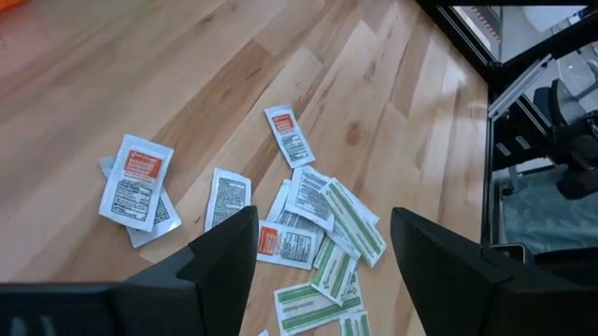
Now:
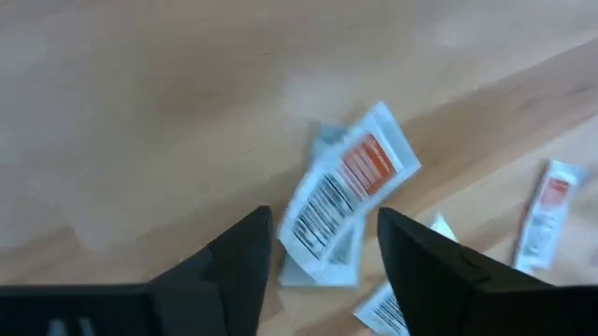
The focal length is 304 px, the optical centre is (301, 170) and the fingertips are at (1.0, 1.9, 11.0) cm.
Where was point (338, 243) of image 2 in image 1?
[154, 209]
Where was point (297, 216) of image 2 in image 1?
[112, 204]
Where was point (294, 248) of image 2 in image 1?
[121, 219]
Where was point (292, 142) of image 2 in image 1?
[91, 176]
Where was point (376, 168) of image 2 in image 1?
[147, 163]
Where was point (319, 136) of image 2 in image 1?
[104, 167]
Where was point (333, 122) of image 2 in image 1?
[108, 157]
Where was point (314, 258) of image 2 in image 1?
[141, 221]
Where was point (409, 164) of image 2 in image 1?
[168, 152]
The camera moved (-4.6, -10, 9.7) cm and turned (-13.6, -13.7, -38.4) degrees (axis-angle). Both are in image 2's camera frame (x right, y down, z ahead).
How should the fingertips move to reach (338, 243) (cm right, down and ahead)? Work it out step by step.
Same point in image 1: (154, 209)
Lens distortion: small
Corrected for the turn = (154, 209) rotated by (13.6, 13.7, 38.4) degrees = (258, 69)
Parallax in y = 69 - 243 = -174 px
Pixels from centre = 69 - 170 = -101 px
Depth = (focal length · move down - pixels from centre · move ahead) / parallax = (304 · (-10) - (-101) · 9.7) / (-174) = (-3040 - (-979.7)) / (-174) = -2060.3 / (-174) = 11.8 cm
Right of the camera = (x - centre x) · depth / focal length = (338 - 301) · 11.8 / 304 = 1.4 cm
Down from the camera = (y - centre y) · depth / focal length = (243 - 170) · 11.8 / 304 = 2.8 cm
Offset = (right, down, depth) - fingertips = (1.4, 2.8, 11.8) - (1.0, 1.9, 11.0) = (0.4, 0.9, 0.8) cm
Would the fingertips close on that exact spot? maybe
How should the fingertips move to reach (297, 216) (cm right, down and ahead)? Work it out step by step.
Same point in image 1: (112, 204)
Lens distortion: small
Corrected for the turn = (112, 204) rotated by (13.6, 13.7, 38.4) degrees = (232, 42)
Parallax in y = 42 - 216 = -174 px
Pixels from centre = 42 - 170 = -128 px
Depth = (focal length · move down - pixels from centre · move ahead) / parallax = (304 · (-10) - (-128) · 9.7) / (-174) = (-3040 - (-1241.6)) / (-174) = -1798.4 / (-174) = 10.3 cm
Right of the camera = (x - centre x) · depth / focal length = (297 - 301) · 10.3 / 304 = -0.1 cm
Down from the camera = (y - centre y) · depth / focal length = (216 - 170) · 10.3 / 304 = 1.6 cm
Offset = (right, down, depth) - fingertips = (-0.1, 1.6, 10.3) - (1.0, 1.9, 11.0) = (-1.1, -0.3, -0.7) cm
Would the fingertips close on that exact spot? yes
